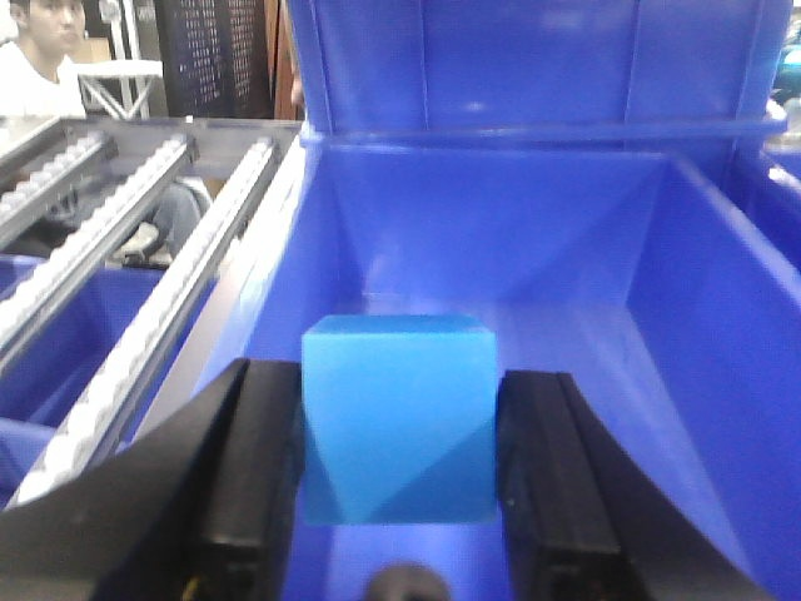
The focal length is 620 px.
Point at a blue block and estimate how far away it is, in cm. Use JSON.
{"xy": [398, 420], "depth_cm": 11.0}
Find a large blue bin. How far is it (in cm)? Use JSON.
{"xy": [701, 314], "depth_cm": 48.8}
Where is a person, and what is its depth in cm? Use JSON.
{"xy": [45, 56], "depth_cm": 175.1}
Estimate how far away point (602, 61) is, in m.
0.565
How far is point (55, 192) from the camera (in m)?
0.956
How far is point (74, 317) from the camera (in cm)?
108.5
